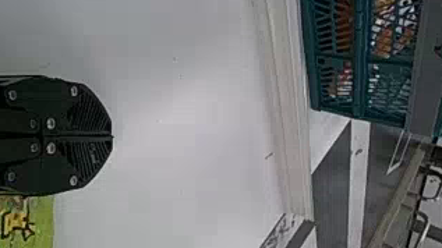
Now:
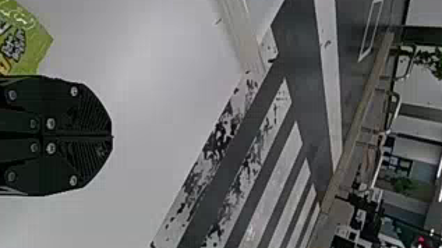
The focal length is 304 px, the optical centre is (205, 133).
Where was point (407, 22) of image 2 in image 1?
[439, 143]
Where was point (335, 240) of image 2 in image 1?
out of view
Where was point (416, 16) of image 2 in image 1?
out of view
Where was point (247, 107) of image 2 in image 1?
hidden
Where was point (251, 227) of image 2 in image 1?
out of view
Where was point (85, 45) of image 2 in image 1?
[80, 196]
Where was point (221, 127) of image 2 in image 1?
hidden
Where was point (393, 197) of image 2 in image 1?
out of view
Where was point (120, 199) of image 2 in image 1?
out of view
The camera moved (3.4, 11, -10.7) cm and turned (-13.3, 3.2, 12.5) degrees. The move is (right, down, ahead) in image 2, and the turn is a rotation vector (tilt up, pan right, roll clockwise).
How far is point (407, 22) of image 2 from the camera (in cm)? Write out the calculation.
Match in image 1: (439, 143)
Lens distortion: small
With the camera's turn undone = (439, 143) rotated by (13.3, -3.2, -12.5) degrees = (410, 24)
Disparity in x = 410 - 407 = 3 px, too small to triangulate
Depth by eye ≈ 938.0 cm
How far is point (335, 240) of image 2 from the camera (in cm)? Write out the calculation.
Match in image 1: out of view, so can't triangulate
Depth by eye ≈ 829.4 cm
